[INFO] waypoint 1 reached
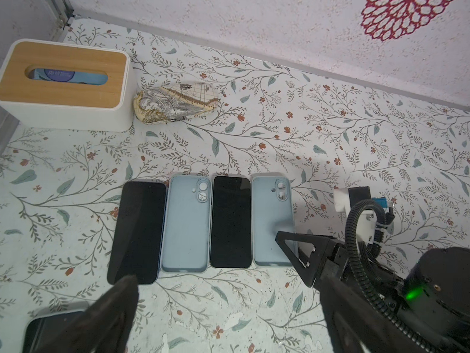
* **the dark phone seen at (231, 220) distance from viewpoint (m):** 0.340
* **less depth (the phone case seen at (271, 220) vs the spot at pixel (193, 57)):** phone case seen at (271, 220)
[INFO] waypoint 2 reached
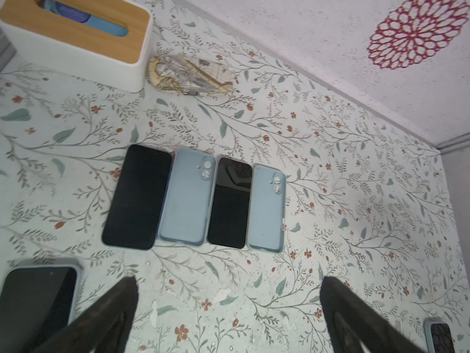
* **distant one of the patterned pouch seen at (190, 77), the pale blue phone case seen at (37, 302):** patterned pouch
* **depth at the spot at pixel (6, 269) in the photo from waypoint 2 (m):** 0.226
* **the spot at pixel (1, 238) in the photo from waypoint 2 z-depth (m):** 0.232
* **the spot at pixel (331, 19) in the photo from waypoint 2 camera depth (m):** 0.465
